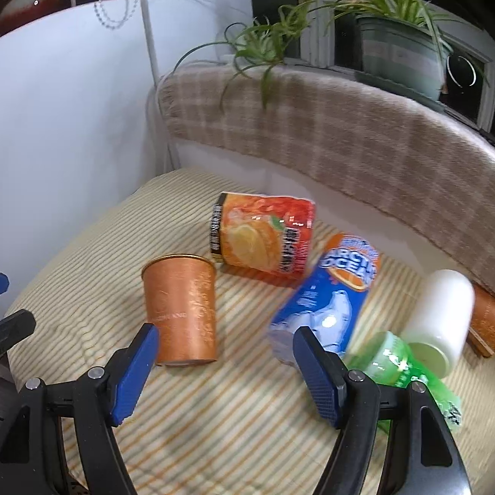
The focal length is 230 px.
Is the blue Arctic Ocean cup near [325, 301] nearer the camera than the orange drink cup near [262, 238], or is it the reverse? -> blue Arctic Ocean cup
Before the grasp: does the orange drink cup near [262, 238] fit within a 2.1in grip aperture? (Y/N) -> N.
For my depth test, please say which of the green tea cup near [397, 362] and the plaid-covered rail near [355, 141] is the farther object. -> plaid-covered rail
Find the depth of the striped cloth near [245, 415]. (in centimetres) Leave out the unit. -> 16.4
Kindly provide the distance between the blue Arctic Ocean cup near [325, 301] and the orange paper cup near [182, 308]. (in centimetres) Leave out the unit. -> 10.6
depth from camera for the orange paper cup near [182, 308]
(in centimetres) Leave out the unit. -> 17.2
